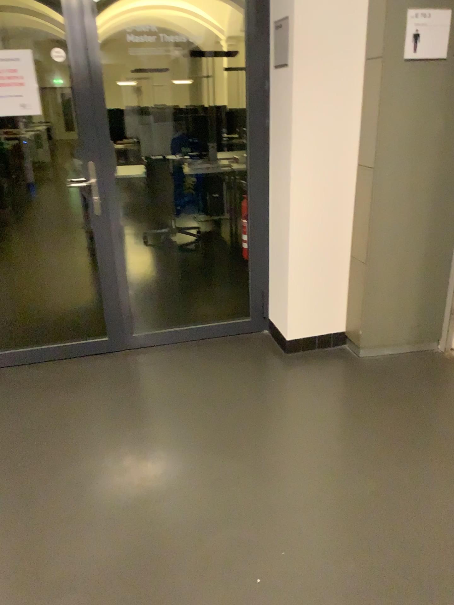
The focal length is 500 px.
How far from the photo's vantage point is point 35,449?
2.19 metres

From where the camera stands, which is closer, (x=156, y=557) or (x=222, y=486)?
(x=156, y=557)

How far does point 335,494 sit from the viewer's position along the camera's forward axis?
6.21 feet

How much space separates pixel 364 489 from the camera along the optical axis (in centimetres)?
191

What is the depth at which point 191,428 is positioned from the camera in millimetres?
2301

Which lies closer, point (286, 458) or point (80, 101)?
point (286, 458)

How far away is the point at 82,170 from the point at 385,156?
1.58 metres

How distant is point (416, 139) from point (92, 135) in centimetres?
165

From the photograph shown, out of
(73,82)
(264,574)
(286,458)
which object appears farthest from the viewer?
(73,82)

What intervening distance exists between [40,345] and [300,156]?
6.07 feet

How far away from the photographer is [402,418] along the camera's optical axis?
7.54 ft

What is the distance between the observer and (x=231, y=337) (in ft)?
10.3

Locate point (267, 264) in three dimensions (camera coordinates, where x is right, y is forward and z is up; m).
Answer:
(0.25, 3.08, 0.19)

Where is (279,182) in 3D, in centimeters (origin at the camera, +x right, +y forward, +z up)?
(31, 288, 66)

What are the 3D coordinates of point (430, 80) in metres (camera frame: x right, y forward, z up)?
(0.98, 2.40, 1.04)

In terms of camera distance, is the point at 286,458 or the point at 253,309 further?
the point at 253,309

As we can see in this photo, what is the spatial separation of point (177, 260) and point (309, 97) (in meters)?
2.26

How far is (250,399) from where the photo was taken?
8.19 feet

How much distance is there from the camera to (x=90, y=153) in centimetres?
264

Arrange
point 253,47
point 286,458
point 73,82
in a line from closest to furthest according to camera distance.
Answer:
point 286,458
point 73,82
point 253,47

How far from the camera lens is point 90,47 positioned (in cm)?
247

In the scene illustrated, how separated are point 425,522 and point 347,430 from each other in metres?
0.54

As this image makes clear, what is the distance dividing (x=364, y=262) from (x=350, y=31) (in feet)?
3.76
